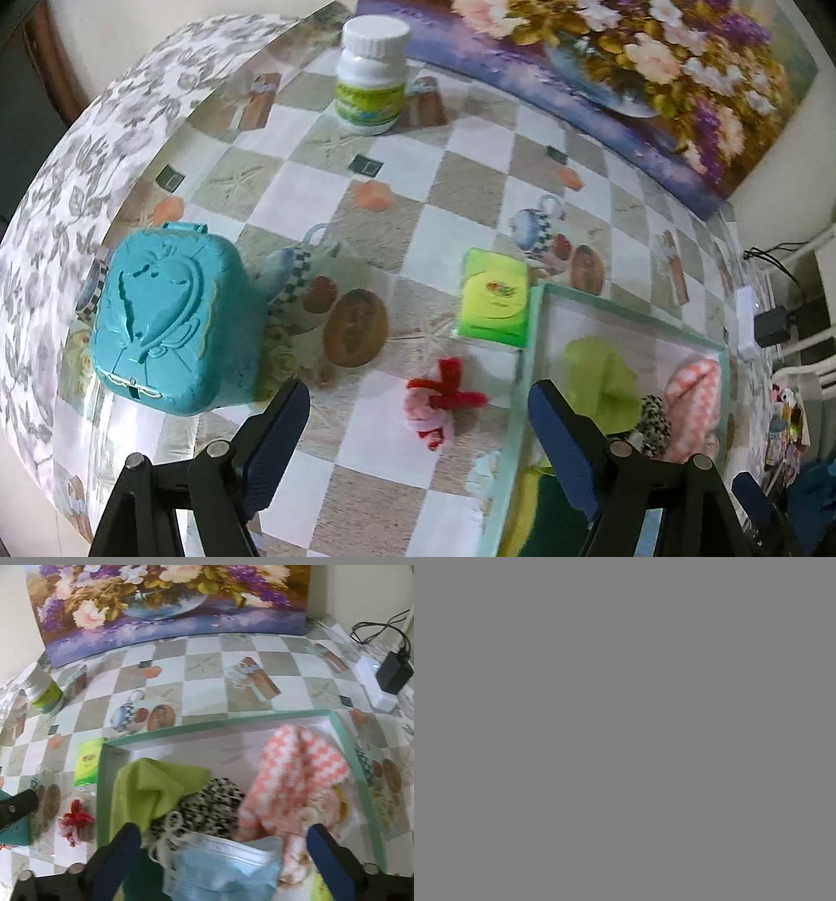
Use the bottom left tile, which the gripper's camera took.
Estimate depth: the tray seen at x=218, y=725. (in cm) ~24 centimeters
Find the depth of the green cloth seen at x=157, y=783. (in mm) ~183 millimeters
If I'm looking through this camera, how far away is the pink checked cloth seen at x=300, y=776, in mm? ~177 millimeters
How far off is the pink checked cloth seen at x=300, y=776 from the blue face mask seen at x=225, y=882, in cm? ~11 centimeters
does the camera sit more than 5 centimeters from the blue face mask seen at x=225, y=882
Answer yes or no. Yes
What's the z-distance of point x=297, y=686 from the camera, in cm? ~30 centimeters
